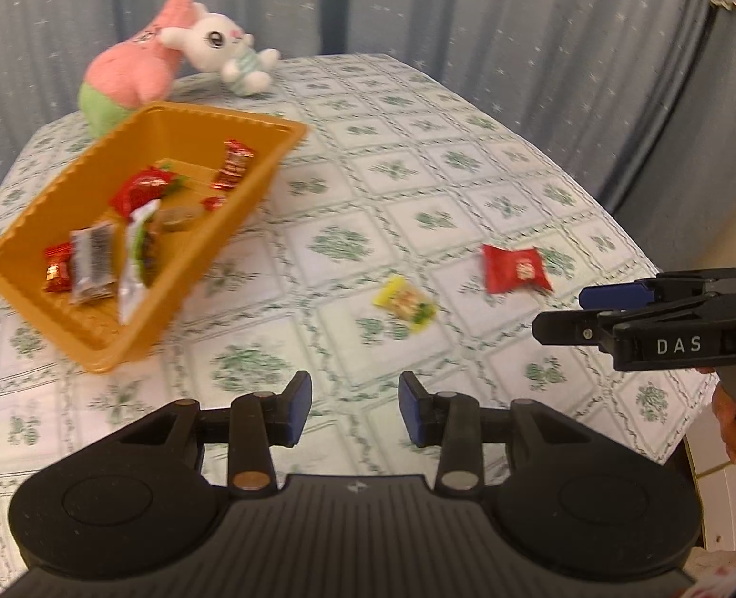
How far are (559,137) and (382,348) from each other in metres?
1.184

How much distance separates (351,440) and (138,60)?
506mm

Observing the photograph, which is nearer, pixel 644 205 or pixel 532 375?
pixel 532 375

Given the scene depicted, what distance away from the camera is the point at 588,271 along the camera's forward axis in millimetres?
327

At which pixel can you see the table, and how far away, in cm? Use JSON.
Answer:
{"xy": [461, 148], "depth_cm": 43.1}

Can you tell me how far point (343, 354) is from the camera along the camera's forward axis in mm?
245

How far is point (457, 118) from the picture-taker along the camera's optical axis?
48.0 cm

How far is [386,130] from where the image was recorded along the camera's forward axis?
429mm

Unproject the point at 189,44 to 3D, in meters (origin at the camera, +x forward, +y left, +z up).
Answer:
(0.350, 0.244, 0.351)

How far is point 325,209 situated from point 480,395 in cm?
21.6

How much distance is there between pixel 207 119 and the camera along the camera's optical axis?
0.307 m

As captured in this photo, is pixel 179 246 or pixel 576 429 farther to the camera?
pixel 179 246

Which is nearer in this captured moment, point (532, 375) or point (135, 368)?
point (135, 368)

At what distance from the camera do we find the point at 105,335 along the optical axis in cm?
22.1

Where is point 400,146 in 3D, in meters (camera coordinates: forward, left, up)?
(0.410, -0.041, 0.188)

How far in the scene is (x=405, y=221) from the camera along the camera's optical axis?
1.087 ft

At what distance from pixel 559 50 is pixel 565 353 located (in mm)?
1003

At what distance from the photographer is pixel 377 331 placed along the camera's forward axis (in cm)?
25.9
